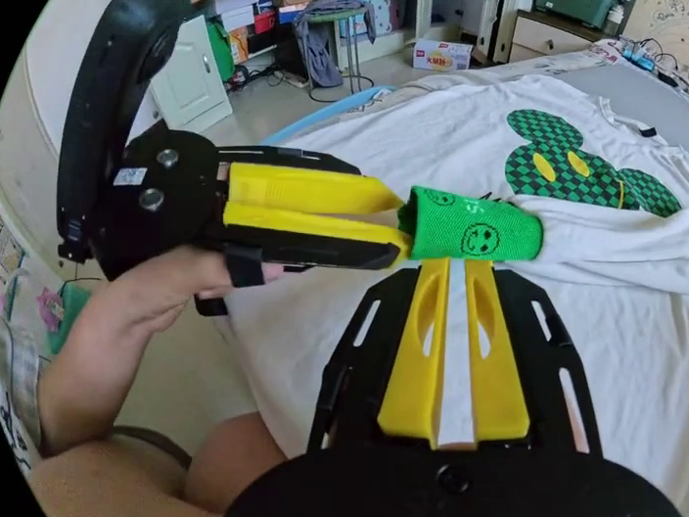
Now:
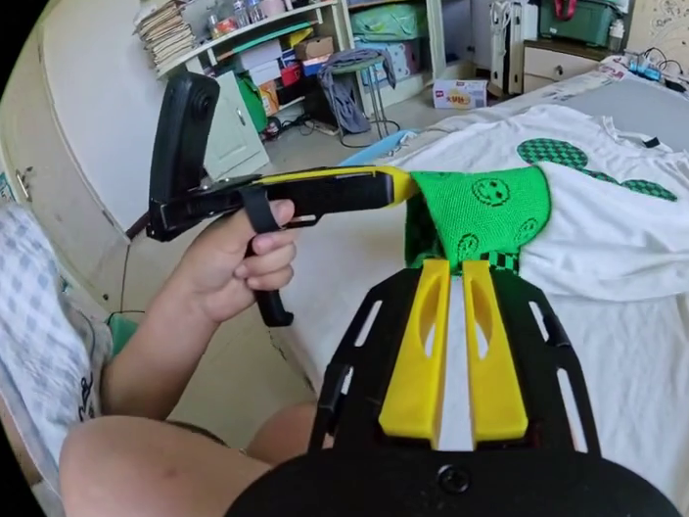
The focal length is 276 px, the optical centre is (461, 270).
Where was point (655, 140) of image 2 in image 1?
[652, 130]
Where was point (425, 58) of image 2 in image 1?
[409, 15]
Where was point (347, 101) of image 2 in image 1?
[321, 52]
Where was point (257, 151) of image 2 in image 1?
[220, 101]
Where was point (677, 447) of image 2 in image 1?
[664, 468]
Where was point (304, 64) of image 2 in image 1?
[280, 11]
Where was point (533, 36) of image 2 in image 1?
[528, 7]
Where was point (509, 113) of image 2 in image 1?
[498, 78]
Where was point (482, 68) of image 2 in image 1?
[468, 32]
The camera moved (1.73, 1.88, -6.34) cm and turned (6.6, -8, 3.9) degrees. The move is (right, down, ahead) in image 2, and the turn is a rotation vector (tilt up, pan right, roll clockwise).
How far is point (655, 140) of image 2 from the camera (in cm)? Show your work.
In image 1: (652, 130)
Lens distortion: too large to triangulate
Depth: about 56.6 cm
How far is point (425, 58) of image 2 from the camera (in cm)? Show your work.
In image 1: (409, 15)
Lens distortion: too large to triangulate
Depth: about 236.3 cm
